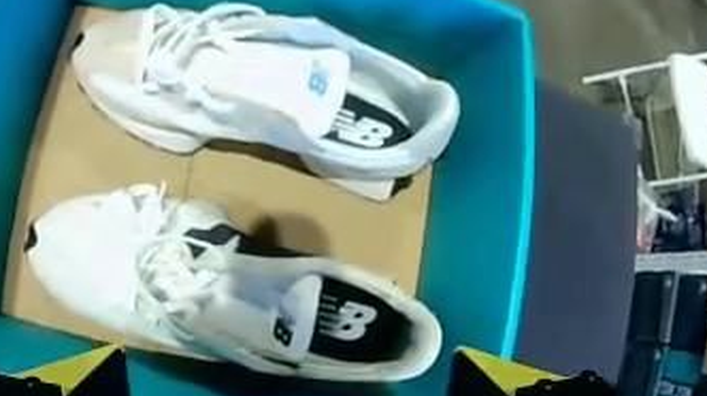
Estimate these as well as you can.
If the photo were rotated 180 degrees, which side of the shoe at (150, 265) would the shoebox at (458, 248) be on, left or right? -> left
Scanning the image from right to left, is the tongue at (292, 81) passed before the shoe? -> yes
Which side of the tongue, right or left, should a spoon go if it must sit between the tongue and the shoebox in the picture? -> right
